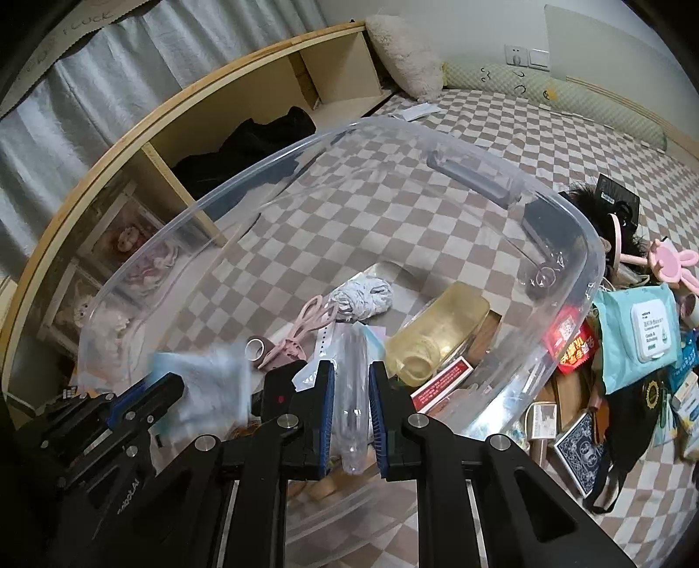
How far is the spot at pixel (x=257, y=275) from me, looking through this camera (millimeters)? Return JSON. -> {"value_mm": 424}
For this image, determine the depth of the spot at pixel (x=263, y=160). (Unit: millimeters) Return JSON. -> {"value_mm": 218}
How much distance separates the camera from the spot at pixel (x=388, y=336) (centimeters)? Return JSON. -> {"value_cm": 32.9}
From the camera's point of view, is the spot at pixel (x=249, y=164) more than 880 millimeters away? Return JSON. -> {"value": false}
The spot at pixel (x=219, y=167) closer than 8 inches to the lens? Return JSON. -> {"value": false}
